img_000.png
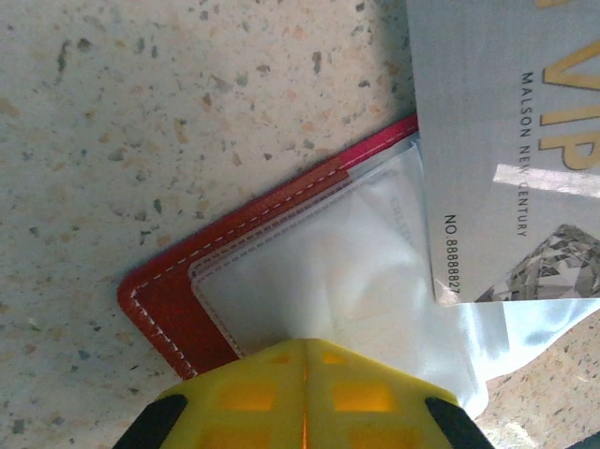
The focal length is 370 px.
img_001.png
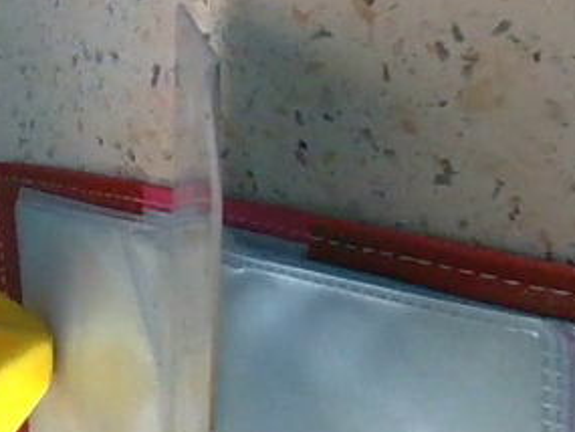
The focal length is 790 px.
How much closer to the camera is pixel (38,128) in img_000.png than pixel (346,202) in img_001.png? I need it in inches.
2.1
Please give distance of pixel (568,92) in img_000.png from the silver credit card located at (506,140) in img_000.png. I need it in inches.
0.6
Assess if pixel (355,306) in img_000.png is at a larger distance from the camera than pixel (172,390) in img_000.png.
yep
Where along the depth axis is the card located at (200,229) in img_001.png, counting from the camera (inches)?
5.1
